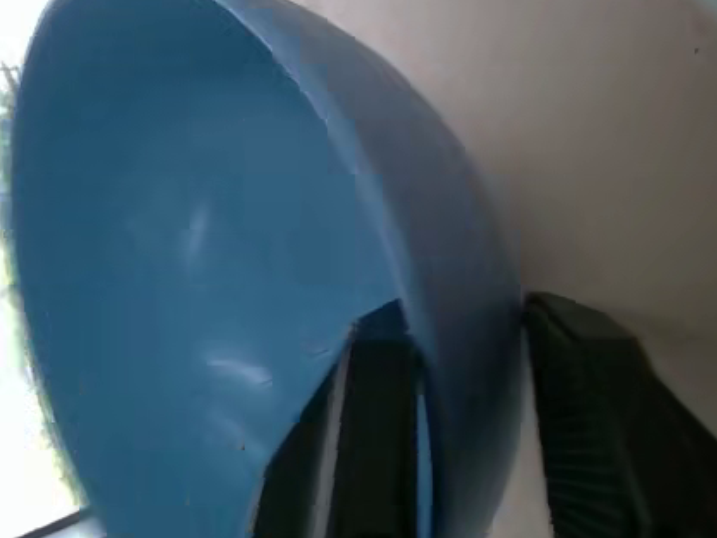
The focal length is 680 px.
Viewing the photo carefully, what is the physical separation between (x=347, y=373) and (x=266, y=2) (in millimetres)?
53

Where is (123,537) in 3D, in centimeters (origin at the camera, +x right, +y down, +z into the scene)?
(-5.9, 6.8, 17.6)

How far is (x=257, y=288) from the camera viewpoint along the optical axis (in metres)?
0.182

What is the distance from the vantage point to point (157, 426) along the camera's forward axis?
0.190 meters

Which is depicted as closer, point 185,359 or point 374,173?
point 374,173

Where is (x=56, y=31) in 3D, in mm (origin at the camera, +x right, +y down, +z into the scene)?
(-53, -42, 123)

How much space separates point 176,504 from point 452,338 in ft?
0.433

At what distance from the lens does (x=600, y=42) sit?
0.330 ft

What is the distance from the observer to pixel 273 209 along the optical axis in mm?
171

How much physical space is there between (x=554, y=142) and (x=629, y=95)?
1.8 centimetres

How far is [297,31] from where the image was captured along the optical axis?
8.6 cm

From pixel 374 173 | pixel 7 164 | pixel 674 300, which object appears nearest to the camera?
pixel 374 173

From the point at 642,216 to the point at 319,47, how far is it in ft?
0.178

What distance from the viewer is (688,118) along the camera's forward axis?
0.297ft

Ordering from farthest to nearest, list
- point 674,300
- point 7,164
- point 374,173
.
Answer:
point 7,164 > point 674,300 > point 374,173

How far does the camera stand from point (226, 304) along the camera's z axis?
18.6 cm

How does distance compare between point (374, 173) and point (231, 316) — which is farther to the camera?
point (231, 316)

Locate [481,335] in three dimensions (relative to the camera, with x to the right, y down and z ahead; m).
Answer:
(0.015, 0.008, 0.083)

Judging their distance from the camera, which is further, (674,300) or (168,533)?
(168,533)

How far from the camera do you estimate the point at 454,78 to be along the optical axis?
0.133m

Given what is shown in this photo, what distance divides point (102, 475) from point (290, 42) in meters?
0.143

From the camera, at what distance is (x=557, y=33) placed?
0.108 meters
